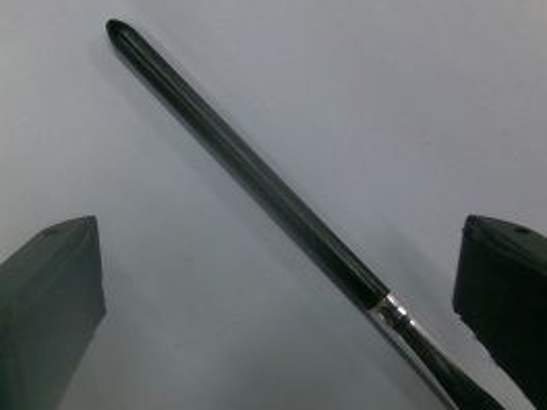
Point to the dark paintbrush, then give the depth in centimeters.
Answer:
[257,181], 11.5 centimeters

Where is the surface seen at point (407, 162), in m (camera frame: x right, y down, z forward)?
(0.035, -0.011, 0.124)

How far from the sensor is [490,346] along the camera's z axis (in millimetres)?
87

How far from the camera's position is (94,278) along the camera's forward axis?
0.086 metres

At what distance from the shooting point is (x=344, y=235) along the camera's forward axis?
0.118 metres

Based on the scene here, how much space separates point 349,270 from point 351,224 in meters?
0.013

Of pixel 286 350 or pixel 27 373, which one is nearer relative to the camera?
pixel 27 373

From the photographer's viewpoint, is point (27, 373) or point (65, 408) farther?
point (65, 408)

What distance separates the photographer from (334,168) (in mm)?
121

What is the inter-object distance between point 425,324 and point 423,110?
0.187 ft

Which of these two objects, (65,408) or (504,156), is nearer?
(65,408)

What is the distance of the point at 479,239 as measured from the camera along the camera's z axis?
86mm

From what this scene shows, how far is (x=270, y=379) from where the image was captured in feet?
0.357

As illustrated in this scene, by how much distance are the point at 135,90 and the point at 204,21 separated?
28 mm

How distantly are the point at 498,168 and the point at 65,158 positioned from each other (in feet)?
0.379

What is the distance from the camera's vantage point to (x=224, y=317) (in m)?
0.111

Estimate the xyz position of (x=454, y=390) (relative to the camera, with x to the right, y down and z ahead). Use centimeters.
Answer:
(4.3, 4.4, 11.0)

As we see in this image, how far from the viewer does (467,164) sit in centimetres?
12.5
